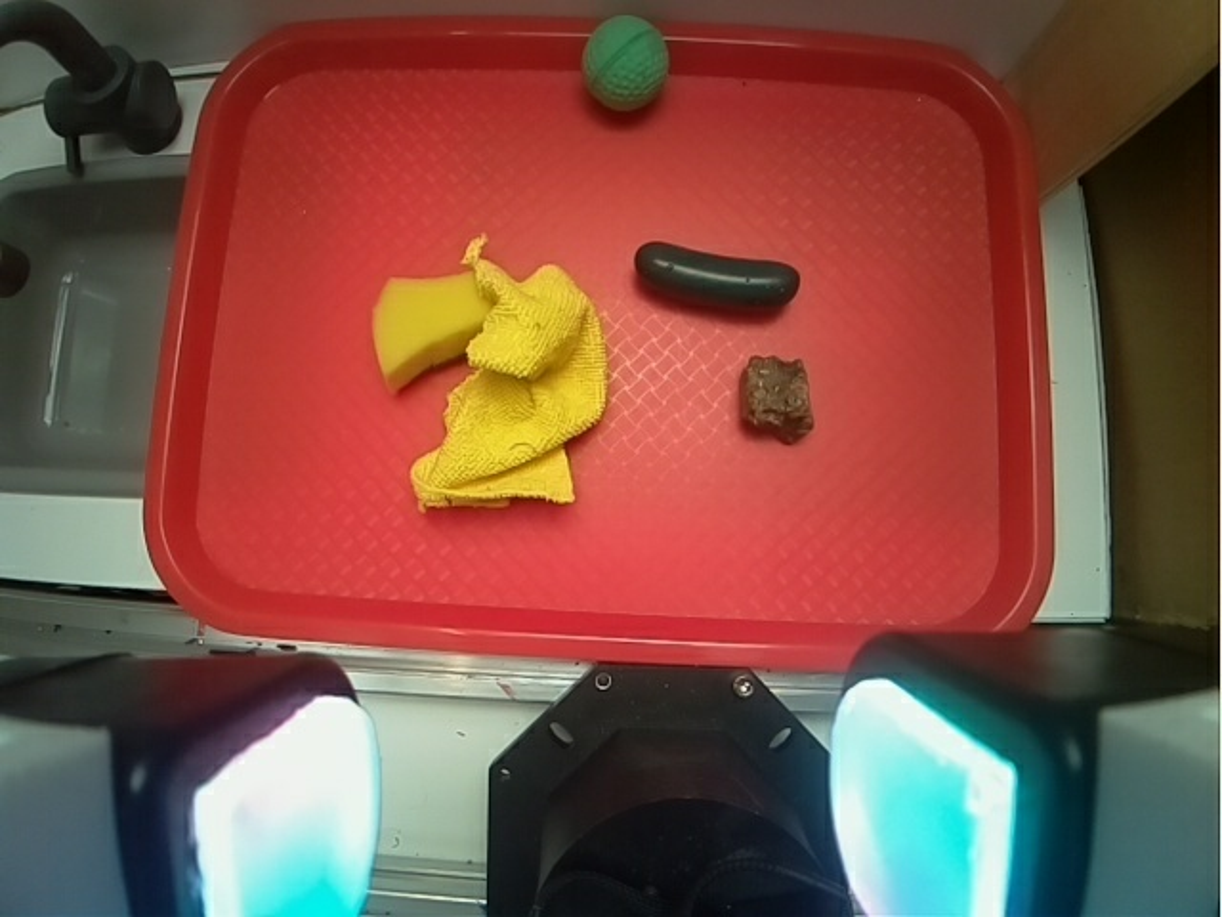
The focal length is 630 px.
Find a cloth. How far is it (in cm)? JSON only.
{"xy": [518, 390], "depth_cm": 26.1}
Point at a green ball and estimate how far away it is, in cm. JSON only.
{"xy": [629, 62], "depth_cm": 27.8}
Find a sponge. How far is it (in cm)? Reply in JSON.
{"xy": [422, 331], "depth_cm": 28.0}
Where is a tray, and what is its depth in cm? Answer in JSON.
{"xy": [919, 518], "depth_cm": 28.4}
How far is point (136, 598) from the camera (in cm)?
29.5
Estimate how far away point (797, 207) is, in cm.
29.9
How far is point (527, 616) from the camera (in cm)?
28.2
